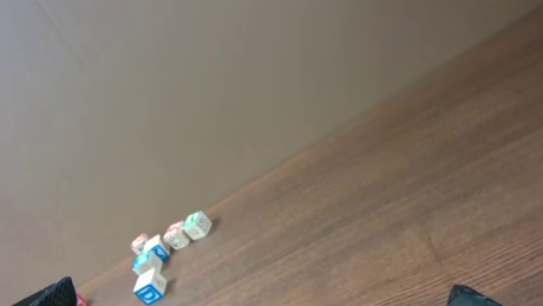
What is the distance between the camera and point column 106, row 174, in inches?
25.3 inches
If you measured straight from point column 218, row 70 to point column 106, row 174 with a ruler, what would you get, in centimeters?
26.4 centimeters
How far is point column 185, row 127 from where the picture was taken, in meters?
0.620 meters
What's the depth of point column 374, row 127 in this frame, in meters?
0.565 meters
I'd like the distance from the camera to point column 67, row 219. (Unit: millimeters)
672 millimeters
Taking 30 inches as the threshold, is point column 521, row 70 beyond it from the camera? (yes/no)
no
